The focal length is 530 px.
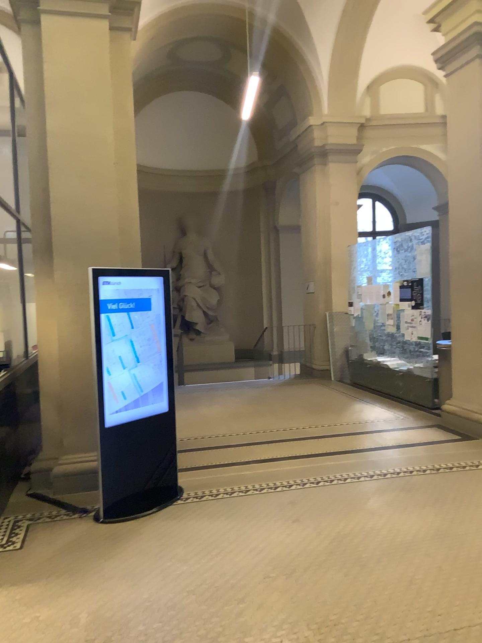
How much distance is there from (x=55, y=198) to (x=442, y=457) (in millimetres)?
4040

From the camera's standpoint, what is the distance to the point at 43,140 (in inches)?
172

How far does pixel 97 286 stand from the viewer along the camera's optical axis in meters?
3.83

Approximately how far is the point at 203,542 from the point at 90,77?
3728 millimetres

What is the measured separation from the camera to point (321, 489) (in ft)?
13.9

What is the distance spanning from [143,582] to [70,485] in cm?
166

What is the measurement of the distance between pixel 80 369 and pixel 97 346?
0.70 metres

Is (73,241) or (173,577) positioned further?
(73,241)

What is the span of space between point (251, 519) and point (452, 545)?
4.26 ft

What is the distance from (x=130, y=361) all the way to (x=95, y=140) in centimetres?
190

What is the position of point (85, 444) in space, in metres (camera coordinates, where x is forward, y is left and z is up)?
(4.51, 1.31, -1.10)

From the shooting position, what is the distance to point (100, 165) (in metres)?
4.50

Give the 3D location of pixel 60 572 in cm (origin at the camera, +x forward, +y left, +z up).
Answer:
(308, 104, -149)

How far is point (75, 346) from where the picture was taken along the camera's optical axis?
440 centimetres

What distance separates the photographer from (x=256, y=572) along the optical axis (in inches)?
118

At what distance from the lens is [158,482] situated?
4.13 meters

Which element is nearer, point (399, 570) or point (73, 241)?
point (399, 570)

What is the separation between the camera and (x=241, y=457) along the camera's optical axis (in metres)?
4.99

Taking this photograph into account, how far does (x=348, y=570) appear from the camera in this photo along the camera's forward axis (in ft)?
9.79

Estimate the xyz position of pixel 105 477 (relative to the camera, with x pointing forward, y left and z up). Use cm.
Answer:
(370, 94, -113)
